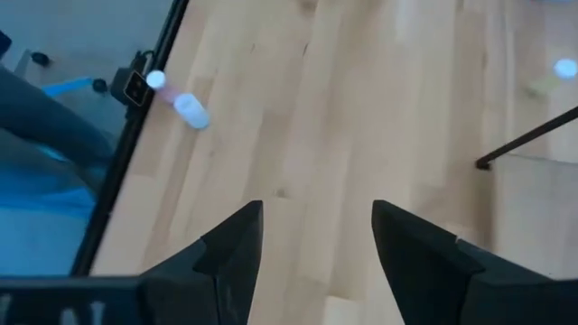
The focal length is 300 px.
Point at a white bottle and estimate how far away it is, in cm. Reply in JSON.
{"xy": [187, 106], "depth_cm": 40.9}
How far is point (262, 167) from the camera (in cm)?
44.2
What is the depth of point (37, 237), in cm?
126.6
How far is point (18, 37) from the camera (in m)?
1.58
